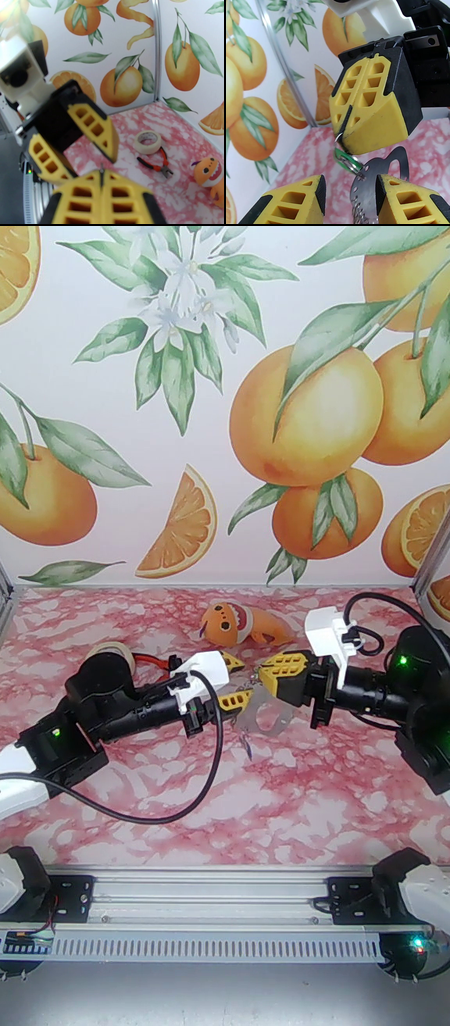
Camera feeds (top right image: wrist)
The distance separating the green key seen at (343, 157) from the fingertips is 0.013 m.
